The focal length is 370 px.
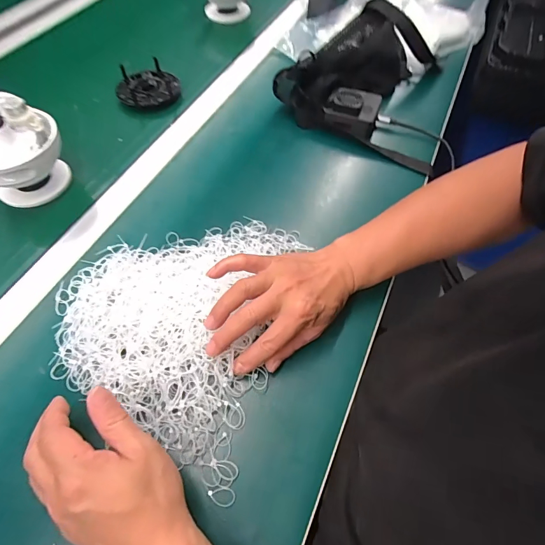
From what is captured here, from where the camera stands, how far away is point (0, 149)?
0.448m

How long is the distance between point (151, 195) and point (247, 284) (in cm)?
25.3

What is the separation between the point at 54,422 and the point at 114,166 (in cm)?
38.8

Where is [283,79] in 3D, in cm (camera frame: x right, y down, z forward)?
(1.7, -29.2, 56.7)

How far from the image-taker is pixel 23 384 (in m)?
0.363

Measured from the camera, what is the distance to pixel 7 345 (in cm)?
38.1

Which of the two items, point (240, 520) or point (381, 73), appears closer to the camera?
point (240, 520)

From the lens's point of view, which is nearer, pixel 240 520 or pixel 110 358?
pixel 240 520

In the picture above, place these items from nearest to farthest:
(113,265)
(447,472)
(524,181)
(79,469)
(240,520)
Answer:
(447,472), (79,469), (240,520), (524,181), (113,265)

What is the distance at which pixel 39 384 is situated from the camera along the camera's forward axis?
0.363m

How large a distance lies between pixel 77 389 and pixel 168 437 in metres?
0.100

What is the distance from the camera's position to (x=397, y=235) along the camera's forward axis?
37.7 centimetres

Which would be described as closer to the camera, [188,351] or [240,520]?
[240,520]

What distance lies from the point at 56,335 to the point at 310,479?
0.287m

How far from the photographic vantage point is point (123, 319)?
37.3 cm

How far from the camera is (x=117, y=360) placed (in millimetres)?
359

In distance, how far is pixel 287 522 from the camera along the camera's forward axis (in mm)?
308

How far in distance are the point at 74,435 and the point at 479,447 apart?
26.9 cm

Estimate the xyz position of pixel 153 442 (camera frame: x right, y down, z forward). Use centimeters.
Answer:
(-9.0, 12.9, 28.3)

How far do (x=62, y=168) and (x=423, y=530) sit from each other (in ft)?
1.857

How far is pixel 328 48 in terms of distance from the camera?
640mm

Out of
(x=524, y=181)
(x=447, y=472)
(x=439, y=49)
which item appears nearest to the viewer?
(x=447, y=472)

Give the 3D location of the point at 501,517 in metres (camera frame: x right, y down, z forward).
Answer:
(0.109, 0.116, 0.178)
